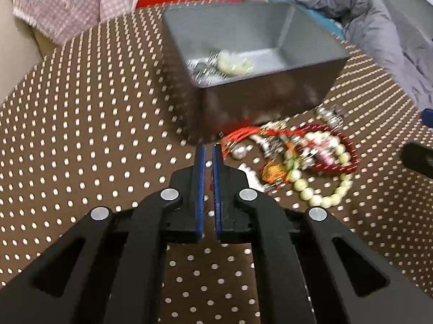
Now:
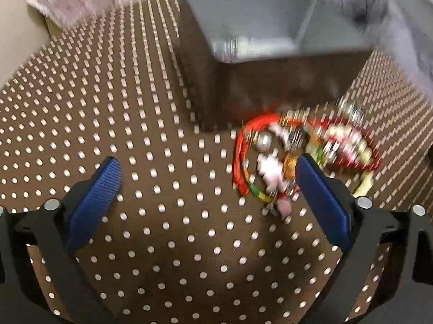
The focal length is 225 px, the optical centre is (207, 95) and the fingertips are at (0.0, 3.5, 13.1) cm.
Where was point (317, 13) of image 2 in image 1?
[295, 23]
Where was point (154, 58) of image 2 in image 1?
[140, 73]
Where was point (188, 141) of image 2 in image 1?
[175, 153]
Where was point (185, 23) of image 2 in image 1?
[168, 45]
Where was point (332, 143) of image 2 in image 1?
[310, 148]
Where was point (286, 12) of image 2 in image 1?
[265, 24]
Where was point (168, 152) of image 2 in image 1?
[158, 165]
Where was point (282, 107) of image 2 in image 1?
[262, 117]
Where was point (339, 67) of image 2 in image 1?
[316, 76]
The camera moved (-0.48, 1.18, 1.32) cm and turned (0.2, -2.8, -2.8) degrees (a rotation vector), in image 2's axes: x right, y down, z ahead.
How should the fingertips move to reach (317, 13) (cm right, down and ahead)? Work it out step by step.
Same point in image 1: (295, 23)
Lens distortion: too large to triangulate
Depth by eye ≈ 20.0 cm
Right of the camera ≈ 11.2 cm
Down from the camera ≈ -8.5 cm
From the fingertips = (right, down, depth) − fingertips = (11.2, -8.5, 20.0) − (0.0, 3.5, 13.1) = (11.2, -12.0, 6.9) cm
Would the fingertips close on that exact spot? no
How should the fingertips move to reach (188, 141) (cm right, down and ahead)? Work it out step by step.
Same point in image 1: (175, 153)
Lens distortion: too large to triangulate
Depth by eye ≈ 14.8 cm
Right of the camera = (x − centre x) × depth ÷ focal length = (188 − 207) × 14.8 ÷ 225 = -1.2 cm
Down from the camera = (y − centre y) × depth ÷ focal length = (141 − 95) × 14.8 ÷ 225 = 3.0 cm
From the fingertips = (right, down, depth) − fingertips = (-1.2, 3.0, 14.8) − (0.0, 3.5, 13.1) = (-1.2, -0.5, 1.7) cm
Would the fingertips close on that exact spot? no
